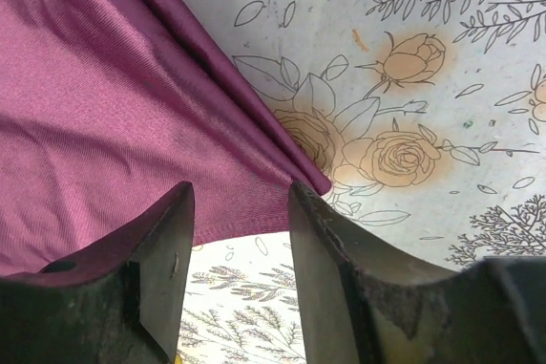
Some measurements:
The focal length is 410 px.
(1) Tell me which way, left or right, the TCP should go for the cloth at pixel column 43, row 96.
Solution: left
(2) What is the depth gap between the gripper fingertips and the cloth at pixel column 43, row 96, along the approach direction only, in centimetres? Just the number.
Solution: 4.1
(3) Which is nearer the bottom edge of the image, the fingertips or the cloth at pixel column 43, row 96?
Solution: the fingertips
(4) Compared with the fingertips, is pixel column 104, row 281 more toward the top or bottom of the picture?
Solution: bottom
